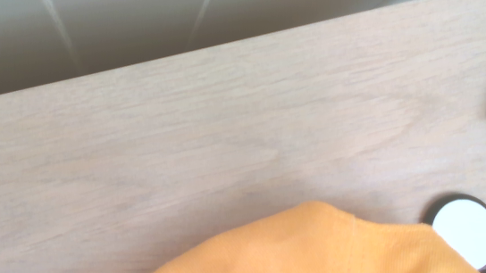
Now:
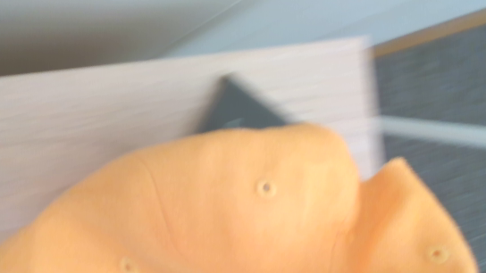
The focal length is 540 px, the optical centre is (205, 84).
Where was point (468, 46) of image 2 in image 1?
out of view
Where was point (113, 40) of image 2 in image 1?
[324, 7]
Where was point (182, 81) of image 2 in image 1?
[462, 32]
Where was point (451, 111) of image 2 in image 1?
out of view
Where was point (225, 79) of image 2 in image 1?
out of view
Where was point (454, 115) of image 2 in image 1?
out of view
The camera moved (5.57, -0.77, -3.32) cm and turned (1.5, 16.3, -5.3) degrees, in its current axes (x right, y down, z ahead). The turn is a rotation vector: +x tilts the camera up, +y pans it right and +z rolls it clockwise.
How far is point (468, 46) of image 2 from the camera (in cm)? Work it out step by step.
Same point in image 1: out of view, so can't triangulate
Estimated depth ≈ 130.9 cm
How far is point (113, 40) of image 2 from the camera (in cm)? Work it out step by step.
Same point in image 1: (324, 7)
Lens distortion: small
Corrected for the turn = (324, 7) rotated by (-1.5, -16.3, 5.3) degrees = (174, 27)
Disparity in x = 174 - 113 = 61 px
Pixels from centre = 174 - 205 = -31 px
Depth = (focal length × move right - pixels from centre × move ahead) / disparity = (540 × 5.57 - (-31) × (-3.32)) / 61 = (3007.8 - 102.92) / 61 = 2904.88 / 61 = 47.6 cm
